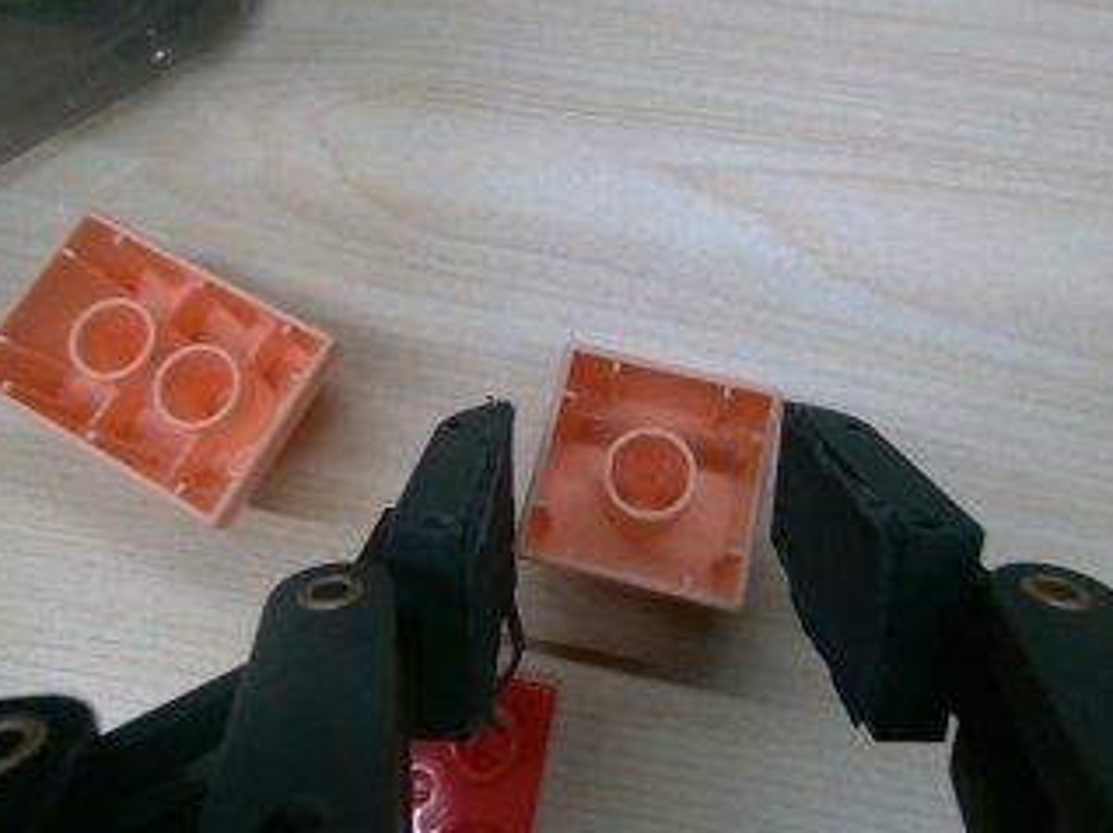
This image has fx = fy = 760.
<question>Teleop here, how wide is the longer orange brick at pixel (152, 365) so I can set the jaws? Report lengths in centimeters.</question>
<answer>3.0</answer>
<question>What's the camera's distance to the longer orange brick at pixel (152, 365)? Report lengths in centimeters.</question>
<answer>11.6</answer>
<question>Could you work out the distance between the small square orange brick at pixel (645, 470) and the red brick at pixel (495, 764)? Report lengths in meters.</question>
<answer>0.043</answer>
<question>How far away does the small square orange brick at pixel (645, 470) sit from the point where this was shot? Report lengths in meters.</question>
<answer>0.101</answer>
